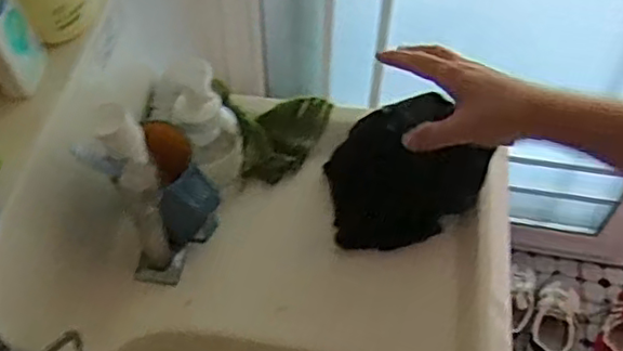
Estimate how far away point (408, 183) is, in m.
0.562
